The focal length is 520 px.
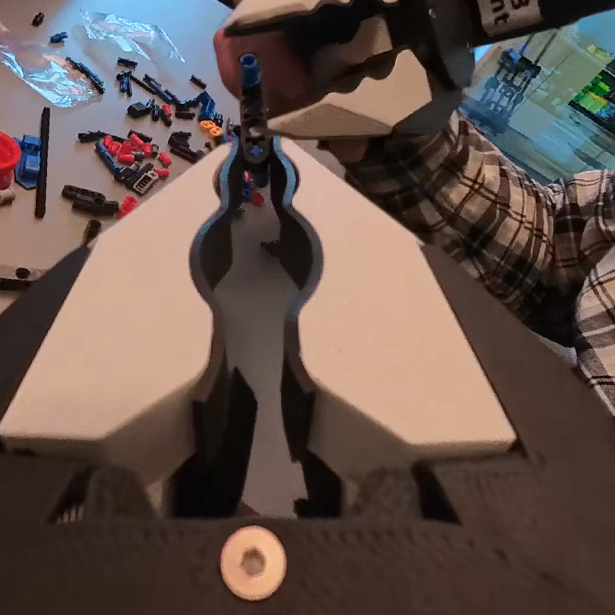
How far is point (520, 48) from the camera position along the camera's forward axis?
409.5 cm

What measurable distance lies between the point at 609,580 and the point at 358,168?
30.7cm

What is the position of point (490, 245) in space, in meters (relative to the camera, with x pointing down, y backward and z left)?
(-0.052, -0.395, -0.132)

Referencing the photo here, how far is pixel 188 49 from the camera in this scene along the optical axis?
1.517ft

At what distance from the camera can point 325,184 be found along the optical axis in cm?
10.9

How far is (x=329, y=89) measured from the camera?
0.161 metres

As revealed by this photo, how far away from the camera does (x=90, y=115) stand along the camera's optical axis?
321 millimetres

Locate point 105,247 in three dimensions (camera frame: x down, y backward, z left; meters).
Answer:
(-0.012, -0.091, 0.037)

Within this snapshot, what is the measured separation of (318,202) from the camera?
0.105m

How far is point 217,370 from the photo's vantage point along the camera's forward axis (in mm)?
76

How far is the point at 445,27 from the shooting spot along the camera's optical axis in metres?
0.221

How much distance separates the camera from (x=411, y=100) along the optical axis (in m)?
0.202

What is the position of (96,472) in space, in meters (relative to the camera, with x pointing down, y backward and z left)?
(0.018, -0.064, 0.025)
